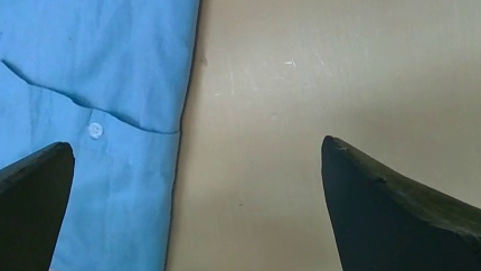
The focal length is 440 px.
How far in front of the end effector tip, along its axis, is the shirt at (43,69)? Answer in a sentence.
The forward distance from the fingertips along the tool axis to the shirt at (43,69) is 16.7 centimetres.
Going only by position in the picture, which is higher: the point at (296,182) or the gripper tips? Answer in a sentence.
The gripper tips are higher in the picture.
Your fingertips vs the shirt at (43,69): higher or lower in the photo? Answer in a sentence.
In the photo, the fingertips appear lower than the shirt at (43,69).
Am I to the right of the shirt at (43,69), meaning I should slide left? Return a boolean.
true
